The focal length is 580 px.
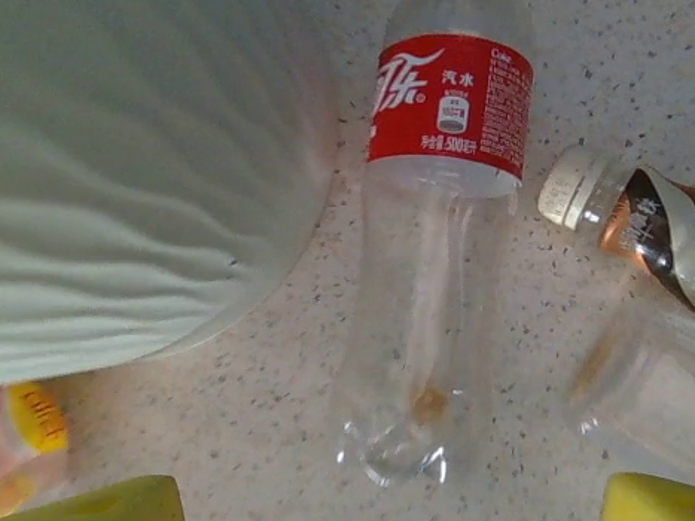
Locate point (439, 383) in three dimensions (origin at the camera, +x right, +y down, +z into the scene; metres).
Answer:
(0.041, 0.054, 0.253)

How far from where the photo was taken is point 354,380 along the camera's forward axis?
26.1 cm

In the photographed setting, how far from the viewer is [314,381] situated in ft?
0.87

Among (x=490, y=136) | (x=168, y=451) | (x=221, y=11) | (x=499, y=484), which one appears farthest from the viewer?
(x=168, y=451)

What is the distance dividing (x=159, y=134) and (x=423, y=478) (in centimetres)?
18.4

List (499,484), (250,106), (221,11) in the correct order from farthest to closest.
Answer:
(499,484), (250,106), (221,11)

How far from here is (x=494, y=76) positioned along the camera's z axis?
0.21 metres

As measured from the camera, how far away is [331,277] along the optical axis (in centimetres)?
27.1

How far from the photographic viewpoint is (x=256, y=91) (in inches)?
6.77

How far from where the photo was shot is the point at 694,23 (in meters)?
0.25

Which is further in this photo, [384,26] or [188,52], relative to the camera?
[384,26]

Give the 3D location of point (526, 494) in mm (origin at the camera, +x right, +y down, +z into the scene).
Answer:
(76, 99, 238)

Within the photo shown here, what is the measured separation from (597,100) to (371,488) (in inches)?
7.85

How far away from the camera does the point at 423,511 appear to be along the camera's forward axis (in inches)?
9.69

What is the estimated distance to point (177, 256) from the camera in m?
0.17

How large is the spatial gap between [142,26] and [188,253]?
7.5cm

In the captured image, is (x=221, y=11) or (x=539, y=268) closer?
(x=221, y=11)

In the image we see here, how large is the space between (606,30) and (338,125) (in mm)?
128

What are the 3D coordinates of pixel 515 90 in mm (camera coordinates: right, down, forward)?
(62, -63, 214)

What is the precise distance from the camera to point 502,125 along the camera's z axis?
21.0cm

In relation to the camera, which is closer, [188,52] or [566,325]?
[188,52]

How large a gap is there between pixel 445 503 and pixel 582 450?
6.3 centimetres

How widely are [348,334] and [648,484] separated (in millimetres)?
191
